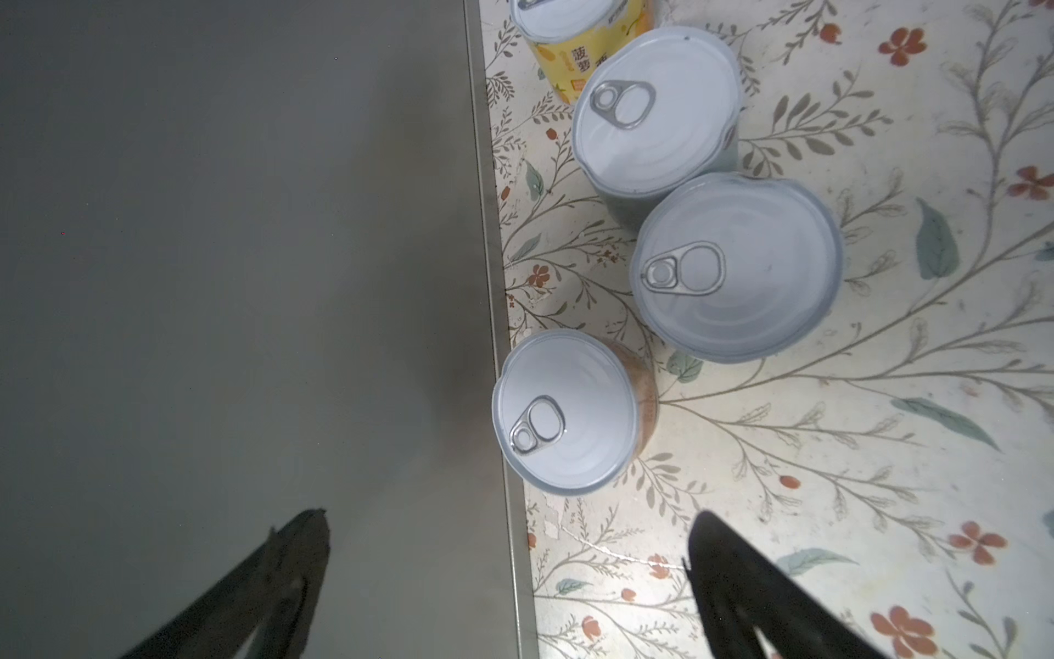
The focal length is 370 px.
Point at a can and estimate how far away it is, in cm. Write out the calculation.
Position in the image: (656, 111)
Edge pixels: (620, 51), (698, 175)
Size in the image = √((698 - 620)² + (175 - 51)²) = 146 px
Real size ≈ 7.2 cm
Depth = focal length × real size / size in the image = 370 × 7.2 / 146 = 18.2 cm
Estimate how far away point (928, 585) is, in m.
0.16
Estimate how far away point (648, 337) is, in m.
0.22
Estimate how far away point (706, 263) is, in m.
0.16
